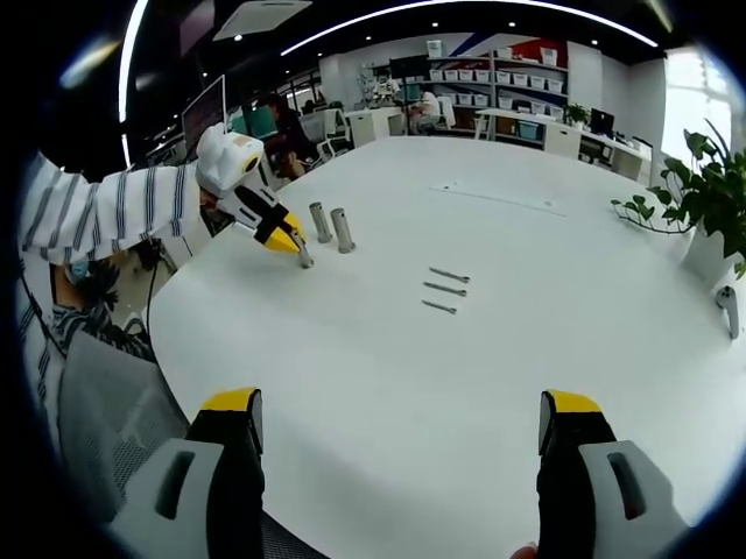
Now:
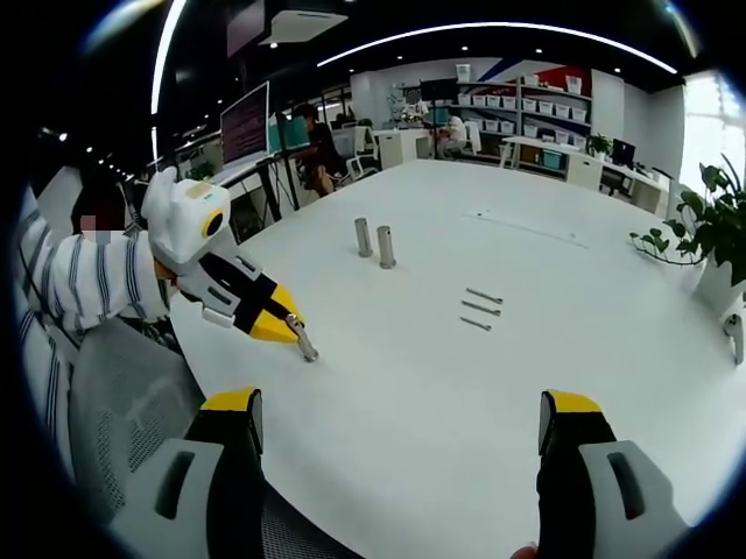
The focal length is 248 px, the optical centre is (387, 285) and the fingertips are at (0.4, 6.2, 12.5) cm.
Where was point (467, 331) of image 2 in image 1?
[430, 315]
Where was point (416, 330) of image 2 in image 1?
[375, 317]
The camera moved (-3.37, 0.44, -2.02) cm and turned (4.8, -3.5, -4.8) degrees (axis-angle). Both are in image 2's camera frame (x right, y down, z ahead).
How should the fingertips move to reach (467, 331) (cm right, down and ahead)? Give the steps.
Same point in image 1: (430, 315)
Lens distortion: too large to triangulate
Depth ≈ 26.8 cm
Right of the camera ≈ 9.0 cm
Down from the camera ≈ 5.3 cm
From the fingertips = (right, down, depth) - fingertips = (9.0, 5.3, 26.8) - (0.4, 6.2, 12.5) = (8.6, -0.9, 14.3) cm
Is that point where the fingertips would close? no
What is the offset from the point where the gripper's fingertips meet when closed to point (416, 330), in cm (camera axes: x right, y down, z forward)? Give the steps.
Same point in image 1: (375, 317)
Lens distortion: small
Corrected for the turn = (375, 317) rotated by (-4.8, 3.5, 4.8) degrees = (387, 338)
Parallax in x = 387 - 416 = -29 px
Pixels from centre = 387 - 387 = 0 px
Depth = (focal length * move right - pixels from centre * move ahead) / parallax = (248 * (-3.37) - 0 * (-2.02)) / (-29) = (-835.76 - 0) / (-29) = -835.76 / (-29) = 28.8 cm
Right of the camera = (x - centre x) * depth / focal length = (416 - 387) * 28.8 / 248 = 3.4 cm
Down from the camera = (y - centre y) * depth / focal length = (330 - 285) * 28.8 / 248 = 5.2 cm
From the fingertips = (right, down, depth) - fingertips = (3.4, 5.2, 28.8) - (0.4, 6.2, 12.5) = (3.0, -1.0, 16.3) cm
Is that point where the fingertips would close? no
